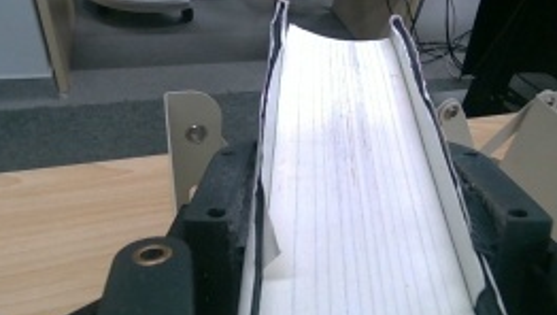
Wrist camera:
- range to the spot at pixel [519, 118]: 0.27 metres
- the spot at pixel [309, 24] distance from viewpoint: 2.03 metres
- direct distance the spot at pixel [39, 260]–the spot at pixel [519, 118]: 0.32 metres
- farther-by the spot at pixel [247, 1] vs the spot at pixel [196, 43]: 0.37 metres
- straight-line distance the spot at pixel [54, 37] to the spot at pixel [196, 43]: 0.58 metres
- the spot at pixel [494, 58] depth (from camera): 1.53 metres
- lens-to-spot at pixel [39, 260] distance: 0.32 metres
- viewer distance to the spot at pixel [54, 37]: 1.41 metres
